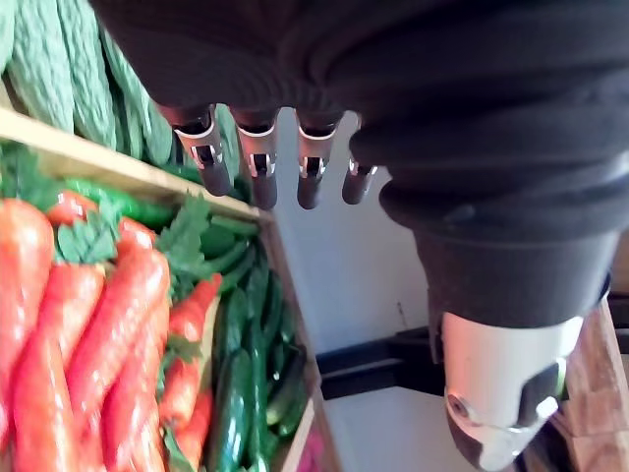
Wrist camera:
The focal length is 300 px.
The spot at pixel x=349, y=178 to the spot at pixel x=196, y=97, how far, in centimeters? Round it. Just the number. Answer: 10
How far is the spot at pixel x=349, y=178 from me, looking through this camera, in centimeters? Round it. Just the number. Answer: 17
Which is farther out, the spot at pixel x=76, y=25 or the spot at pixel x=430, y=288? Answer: spot at pixel x=76, y=25
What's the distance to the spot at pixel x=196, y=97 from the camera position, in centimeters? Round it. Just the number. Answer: 8
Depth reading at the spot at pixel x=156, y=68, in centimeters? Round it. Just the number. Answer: 7
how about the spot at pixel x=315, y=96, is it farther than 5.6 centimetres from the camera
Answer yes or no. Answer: Yes.
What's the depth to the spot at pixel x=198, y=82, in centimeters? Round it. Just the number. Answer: 8
